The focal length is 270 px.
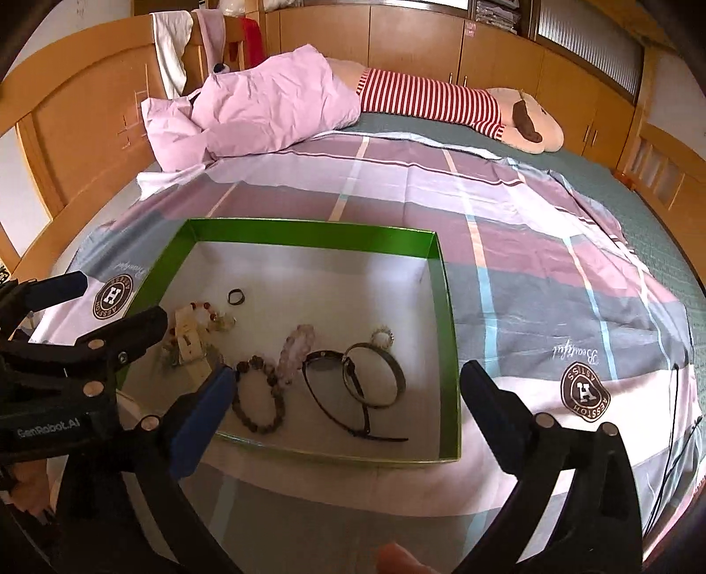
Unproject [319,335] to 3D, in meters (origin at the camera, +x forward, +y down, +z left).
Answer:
(0.256, 0.046, 0.029)

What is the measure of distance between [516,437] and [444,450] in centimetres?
10.7

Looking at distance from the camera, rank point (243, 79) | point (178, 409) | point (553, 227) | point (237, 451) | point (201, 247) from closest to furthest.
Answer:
point (178, 409)
point (237, 451)
point (201, 247)
point (553, 227)
point (243, 79)

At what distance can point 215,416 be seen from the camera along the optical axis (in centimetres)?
8.3

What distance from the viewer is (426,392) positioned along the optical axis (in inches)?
8.63

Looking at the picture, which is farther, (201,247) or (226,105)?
(226,105)

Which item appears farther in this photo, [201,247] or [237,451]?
[201,247]

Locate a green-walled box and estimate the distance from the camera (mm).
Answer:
(448, 319), 190 mm

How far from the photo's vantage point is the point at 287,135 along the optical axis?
1.741 ft

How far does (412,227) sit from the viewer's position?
371 mm

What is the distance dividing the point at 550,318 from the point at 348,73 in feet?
3.04

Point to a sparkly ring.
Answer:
[382, 338]

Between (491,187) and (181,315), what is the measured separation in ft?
1.84

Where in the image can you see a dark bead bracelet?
[259,400]

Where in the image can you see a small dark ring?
[237, 296]

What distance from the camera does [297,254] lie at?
0.947ft

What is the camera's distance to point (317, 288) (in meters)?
0.29

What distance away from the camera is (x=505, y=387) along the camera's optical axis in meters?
0.21

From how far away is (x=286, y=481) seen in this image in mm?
168

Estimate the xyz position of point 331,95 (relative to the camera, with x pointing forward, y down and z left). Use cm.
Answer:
(55.6, -48.3, 4.4)

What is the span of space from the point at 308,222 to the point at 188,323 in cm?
14.5

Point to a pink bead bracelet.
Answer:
[298,345]
